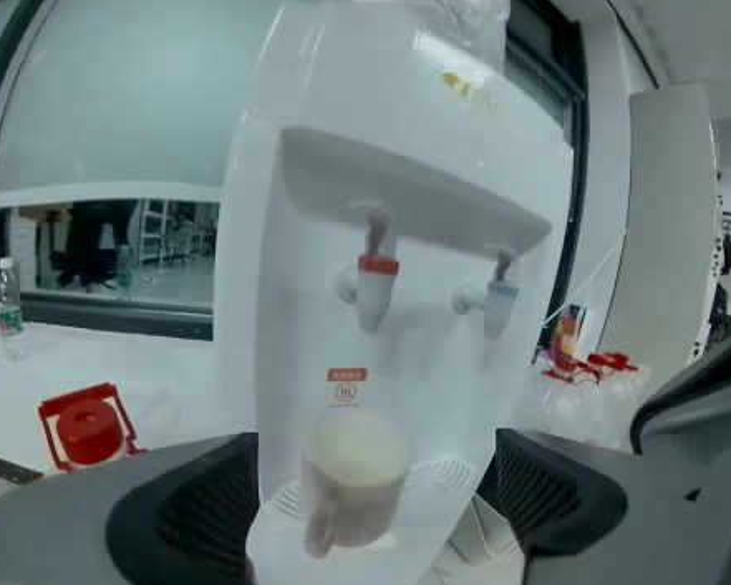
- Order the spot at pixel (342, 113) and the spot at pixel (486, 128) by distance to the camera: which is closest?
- The spot at pixel (342, 113)
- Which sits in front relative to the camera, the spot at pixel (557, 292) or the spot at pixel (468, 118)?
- The spot at pixel (468, 118)
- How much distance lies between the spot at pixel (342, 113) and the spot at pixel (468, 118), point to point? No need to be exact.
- 9 centimetres
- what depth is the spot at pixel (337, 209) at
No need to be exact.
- 17 centimetres
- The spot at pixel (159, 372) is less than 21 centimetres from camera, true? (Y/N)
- N
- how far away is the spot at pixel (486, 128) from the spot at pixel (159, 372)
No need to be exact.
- 68 centimetres
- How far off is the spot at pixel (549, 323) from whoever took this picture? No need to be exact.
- 103 centimetres
